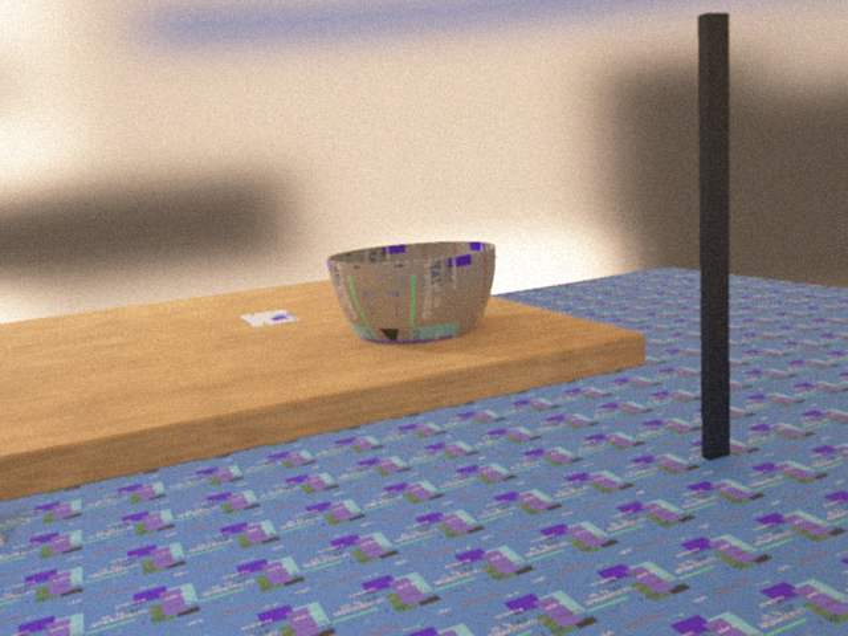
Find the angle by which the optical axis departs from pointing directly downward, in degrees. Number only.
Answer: 79
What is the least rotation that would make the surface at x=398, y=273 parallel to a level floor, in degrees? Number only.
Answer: 87
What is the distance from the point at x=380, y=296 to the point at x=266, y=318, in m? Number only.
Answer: 0.254
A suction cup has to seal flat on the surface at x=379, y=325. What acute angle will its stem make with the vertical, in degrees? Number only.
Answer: 64
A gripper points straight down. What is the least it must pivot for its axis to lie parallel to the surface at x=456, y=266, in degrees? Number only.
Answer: 3
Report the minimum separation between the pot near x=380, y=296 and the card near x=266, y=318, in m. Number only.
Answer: 0.099
